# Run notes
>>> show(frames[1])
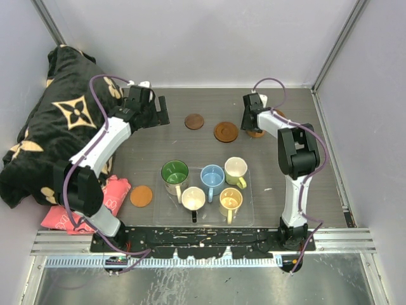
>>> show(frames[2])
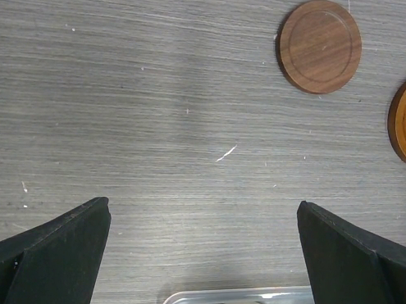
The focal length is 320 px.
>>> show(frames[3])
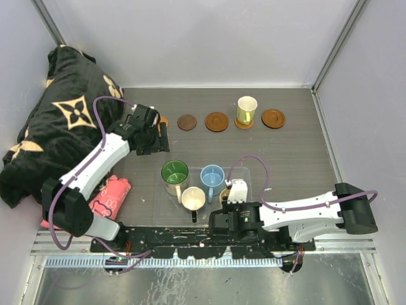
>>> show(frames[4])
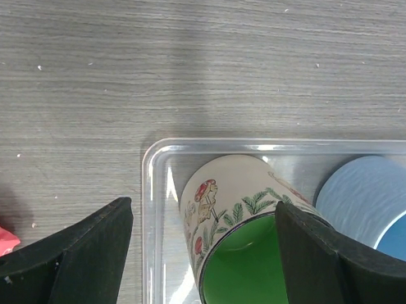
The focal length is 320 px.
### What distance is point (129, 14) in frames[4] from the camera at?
24 centimetres.

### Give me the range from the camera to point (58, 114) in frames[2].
29 centimetres.

